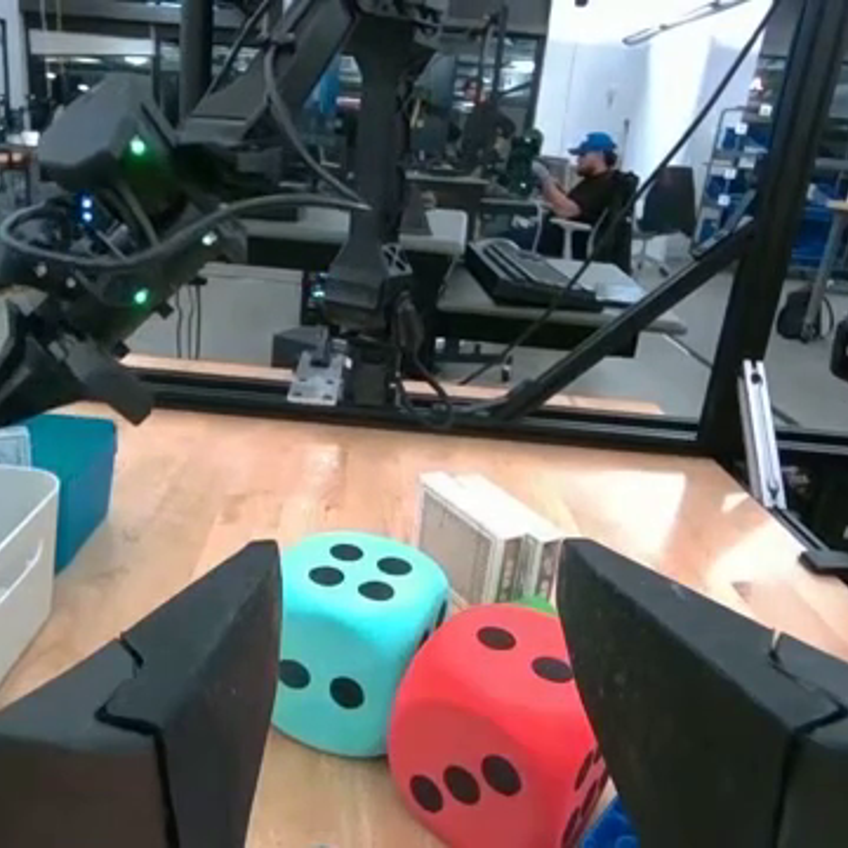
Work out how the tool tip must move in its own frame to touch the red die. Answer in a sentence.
The arm brings its fingertips to the red die by translating the gripper 4.6 cm right, 16.0 cm down and 13.5 cm forward.
